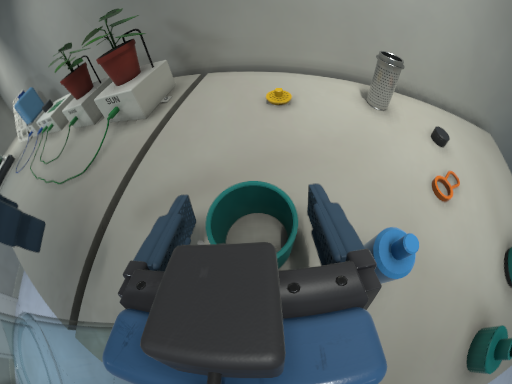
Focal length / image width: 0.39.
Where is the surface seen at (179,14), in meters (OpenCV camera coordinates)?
(-0.185, -0.429, 0.314)

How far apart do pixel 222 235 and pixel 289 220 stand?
0.228 feet

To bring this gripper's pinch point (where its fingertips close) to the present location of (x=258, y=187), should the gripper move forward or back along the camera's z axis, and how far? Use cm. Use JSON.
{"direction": "forward", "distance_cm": 1.9}

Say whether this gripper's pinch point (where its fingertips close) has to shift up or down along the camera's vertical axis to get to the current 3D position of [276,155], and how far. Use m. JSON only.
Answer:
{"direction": "up", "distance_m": 0.060}

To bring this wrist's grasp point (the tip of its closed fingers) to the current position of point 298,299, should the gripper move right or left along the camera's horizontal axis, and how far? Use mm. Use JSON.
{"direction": "right", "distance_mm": 20}

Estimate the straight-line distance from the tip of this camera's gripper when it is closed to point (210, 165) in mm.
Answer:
134

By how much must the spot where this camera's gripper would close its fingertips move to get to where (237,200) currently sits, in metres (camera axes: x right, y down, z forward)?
(-0.012, -0.002, 0.033)

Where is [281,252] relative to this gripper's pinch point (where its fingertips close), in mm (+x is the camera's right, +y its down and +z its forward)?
(25, 35, -17)

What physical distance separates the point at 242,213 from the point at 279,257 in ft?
0.285

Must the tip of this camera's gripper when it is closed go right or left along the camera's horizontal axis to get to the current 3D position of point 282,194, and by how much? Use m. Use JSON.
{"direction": "right", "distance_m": 0.028}

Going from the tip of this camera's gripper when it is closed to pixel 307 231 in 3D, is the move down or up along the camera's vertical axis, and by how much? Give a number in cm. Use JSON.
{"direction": "down", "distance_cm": 3.3}

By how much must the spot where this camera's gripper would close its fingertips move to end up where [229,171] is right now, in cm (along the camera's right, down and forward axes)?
(-3.0, -3.7, 10.3)

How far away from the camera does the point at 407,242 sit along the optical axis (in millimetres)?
94

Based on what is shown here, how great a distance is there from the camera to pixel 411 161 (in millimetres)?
246

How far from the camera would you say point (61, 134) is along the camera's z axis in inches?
17.03

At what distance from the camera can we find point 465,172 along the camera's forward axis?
22.4 cm

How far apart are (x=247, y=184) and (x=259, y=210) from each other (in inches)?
2.04

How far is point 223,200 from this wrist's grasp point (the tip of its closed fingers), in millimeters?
29

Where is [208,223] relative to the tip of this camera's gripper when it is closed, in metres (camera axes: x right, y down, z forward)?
(-0.033, 0.016, 0.000)

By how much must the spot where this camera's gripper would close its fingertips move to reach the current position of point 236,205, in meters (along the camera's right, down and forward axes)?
(-0.014, 0.004, 0.039)
